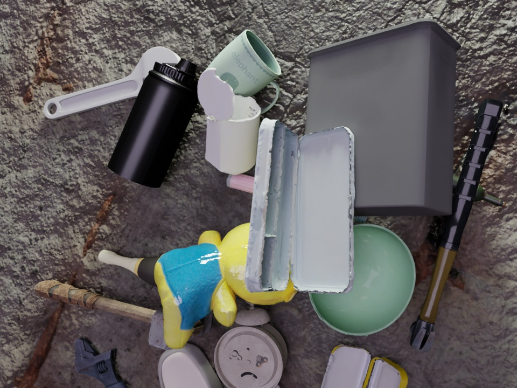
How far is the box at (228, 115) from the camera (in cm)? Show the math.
Opposite edges: (214, 67), (226, 173)
True size across the line of sight ~ 15.2 cm
Apparent size = sqrt((226 - 214)**2 + (173 - 67)**2) = 107 px
Focal length ~ 490 px
Depth = focal length * true size / apparent size = 490 * 15.2 / 107 = 69.6 cm
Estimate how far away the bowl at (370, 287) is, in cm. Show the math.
Opposite edges: (396, 234), (334, 329)
True size across the line of sight ~ 15.7 cm
Apparent size = sqrt((396 - 334)**2 + (329 - 234)**2) = 113 px
Depth = focal length * true size / apparent size = 490 * 15.7 / 113 = 68.1 cm
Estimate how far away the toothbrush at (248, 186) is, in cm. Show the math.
Opposite edges: (226, 178), (368, 217)
True size across the line of sight ~ 22.0 cm
Apparent size = sqrt((368 - 226)**2 + (217 - 178)**2) = 147 px
Depth = focal length * true size / apparent size = 490 * 22.0 / 147 = 73.3 cm
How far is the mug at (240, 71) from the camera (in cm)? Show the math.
Opposite edges: (222, 49), (276, 102)
True size across the line of sight ~ 11.5 cm
Apparent size = sqrt((276 - 222)**2 + (102 - 49)**2) = 76 px
Depth = focal length * true size / apparent size = 490 * 11.5 / 76 = 74.1 cm
